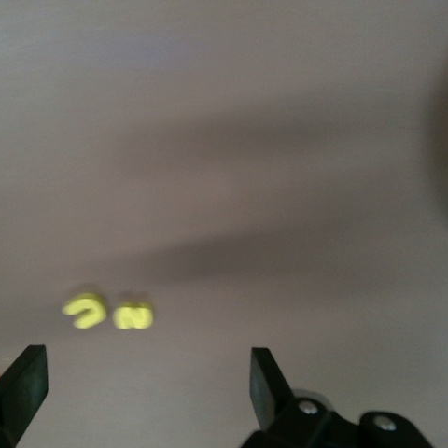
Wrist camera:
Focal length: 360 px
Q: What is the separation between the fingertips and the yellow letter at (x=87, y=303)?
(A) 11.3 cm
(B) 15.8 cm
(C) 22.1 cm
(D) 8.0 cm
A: (A) 11.3 cm
